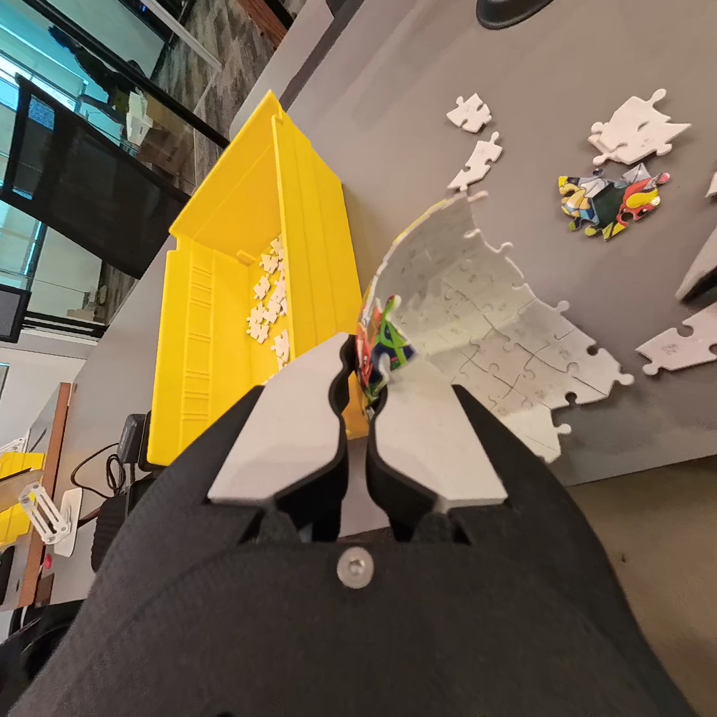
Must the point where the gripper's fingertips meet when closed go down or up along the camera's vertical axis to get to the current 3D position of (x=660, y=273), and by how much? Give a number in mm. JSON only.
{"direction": "up", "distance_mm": 33}

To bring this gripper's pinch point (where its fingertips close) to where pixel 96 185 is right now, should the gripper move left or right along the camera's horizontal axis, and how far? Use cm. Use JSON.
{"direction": "left", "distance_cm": 78.0}

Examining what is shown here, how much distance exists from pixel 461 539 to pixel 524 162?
0.823 ft

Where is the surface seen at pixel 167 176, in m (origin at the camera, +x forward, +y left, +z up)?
(3.352, 2.125, 2.025)

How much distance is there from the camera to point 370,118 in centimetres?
32.9

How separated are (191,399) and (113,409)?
2.127 ft

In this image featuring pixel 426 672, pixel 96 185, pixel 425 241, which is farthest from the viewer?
pixel 96 185

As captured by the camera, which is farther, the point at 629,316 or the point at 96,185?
the point at 96,185

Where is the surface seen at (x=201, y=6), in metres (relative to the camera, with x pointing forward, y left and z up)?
(4.095, 2.138, 4.792)

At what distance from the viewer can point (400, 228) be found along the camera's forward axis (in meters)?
0.272

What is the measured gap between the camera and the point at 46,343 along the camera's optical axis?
3.822m

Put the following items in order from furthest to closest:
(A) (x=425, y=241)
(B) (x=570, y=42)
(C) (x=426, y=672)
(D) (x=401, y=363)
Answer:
(B) (x=570, y=42)
(A) (x=425, y=241)
(D) (x=401, y=363)
(C) (x=426, y=672)

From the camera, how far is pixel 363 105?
34.2 centimetres

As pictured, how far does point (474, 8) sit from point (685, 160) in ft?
0.798

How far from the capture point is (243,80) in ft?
8.488

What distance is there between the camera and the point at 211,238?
1.279 feet

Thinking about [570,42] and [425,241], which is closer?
[425,241]

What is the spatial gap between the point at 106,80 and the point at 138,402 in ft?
19.790

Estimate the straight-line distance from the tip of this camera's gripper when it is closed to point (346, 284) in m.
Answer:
0.133

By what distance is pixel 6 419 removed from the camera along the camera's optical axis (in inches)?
135.32

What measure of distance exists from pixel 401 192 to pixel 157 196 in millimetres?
964

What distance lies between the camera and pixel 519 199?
0.209 m

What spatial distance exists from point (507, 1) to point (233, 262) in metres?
0.374

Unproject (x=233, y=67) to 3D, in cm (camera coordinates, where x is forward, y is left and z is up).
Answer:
(282.9, 117.8, 273.4)

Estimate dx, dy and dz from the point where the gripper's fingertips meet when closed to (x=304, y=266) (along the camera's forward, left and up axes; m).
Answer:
(0.069, 0.038, 0.055)

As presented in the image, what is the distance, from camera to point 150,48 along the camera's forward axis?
4359 millimetres
